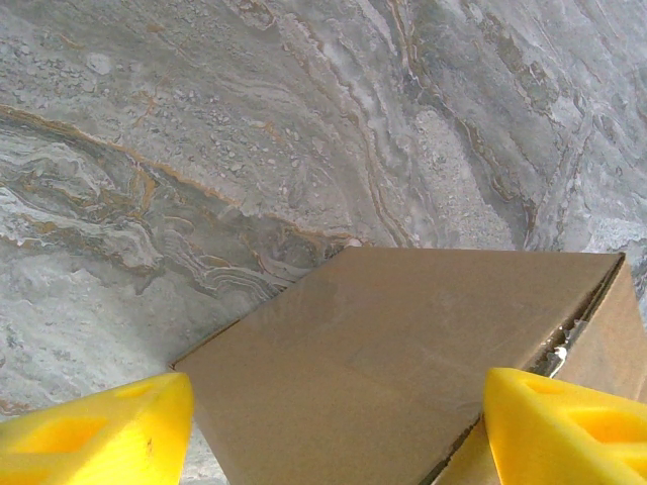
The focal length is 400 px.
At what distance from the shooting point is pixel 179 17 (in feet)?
0.701

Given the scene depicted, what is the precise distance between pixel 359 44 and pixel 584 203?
305 mm

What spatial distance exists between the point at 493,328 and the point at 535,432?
4.9 cm

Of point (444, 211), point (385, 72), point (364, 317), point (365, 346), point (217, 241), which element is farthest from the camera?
point (444, 211)

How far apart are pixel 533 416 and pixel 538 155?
1.199ft

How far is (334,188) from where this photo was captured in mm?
263

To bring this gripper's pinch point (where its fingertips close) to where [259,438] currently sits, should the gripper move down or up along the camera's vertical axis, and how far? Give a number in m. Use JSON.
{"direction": "down", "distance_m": 0.021}

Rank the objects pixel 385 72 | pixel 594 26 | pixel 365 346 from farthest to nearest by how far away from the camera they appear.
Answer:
pixel 594 26 → pixel 385 72 → pixel 365 346

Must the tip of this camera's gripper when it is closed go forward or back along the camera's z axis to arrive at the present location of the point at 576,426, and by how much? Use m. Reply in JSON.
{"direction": "back", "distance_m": 0.030}

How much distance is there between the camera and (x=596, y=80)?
16.84 inches

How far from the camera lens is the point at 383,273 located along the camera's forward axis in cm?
19.0

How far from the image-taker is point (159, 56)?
0.208 meters

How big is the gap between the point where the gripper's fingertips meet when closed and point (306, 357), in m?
0.056

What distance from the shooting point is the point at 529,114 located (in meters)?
0.368

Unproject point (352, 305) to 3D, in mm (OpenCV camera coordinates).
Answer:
(10, 27, 172)

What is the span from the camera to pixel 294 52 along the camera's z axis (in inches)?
9.76

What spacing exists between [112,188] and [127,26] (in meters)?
0.084

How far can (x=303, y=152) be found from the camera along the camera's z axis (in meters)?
0.252

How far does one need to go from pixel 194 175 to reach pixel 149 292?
6.7 cm

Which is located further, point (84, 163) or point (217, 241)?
point (217, 241)

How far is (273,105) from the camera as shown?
241 millimetres

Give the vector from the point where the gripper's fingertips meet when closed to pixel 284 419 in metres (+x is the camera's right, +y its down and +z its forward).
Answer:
(-0.014, 0.017, 0.024)

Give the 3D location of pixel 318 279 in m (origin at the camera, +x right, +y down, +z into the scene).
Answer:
(-0.005, 0.021, 0.230)

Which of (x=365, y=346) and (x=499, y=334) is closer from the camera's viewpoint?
(x=499, y=334)

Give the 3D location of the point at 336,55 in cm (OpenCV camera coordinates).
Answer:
(0.5, -12.5, 26.3)

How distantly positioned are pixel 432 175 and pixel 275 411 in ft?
0.764

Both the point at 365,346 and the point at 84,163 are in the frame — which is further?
the point at 84,163
